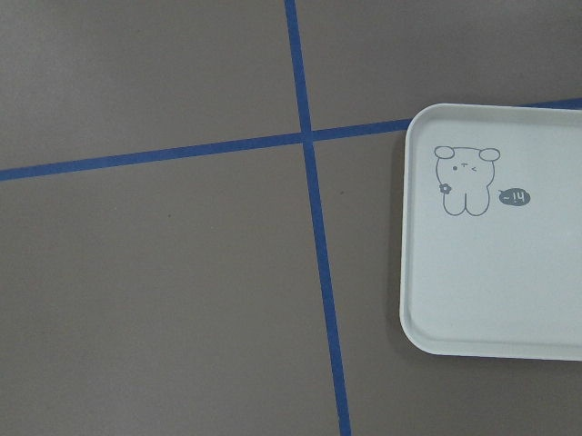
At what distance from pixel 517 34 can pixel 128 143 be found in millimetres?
376

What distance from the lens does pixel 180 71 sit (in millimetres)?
391

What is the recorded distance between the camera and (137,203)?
1.262 feet

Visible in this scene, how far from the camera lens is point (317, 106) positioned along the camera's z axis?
39.0 centimetres

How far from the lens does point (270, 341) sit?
0.378 meters

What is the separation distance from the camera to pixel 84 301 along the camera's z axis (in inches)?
14.95

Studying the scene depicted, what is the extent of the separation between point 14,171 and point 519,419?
20.01 inches

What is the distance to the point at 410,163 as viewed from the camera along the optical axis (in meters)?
0.384

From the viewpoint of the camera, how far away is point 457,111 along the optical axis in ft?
1.258

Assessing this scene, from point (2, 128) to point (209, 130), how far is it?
19.1cm

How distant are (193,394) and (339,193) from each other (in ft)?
0.731

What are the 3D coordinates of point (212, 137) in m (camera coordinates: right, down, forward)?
(-0.073, -0.076, 0.388)

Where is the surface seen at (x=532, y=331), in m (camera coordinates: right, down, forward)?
(0.215, 0.099, 0.377)

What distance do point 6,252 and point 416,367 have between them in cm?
38.4

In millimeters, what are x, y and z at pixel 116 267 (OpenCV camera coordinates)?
(-158, 42, 382)

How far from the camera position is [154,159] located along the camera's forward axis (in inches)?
15.22

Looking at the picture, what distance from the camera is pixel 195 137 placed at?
0.388 metres

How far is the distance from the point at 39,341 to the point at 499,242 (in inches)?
16.67
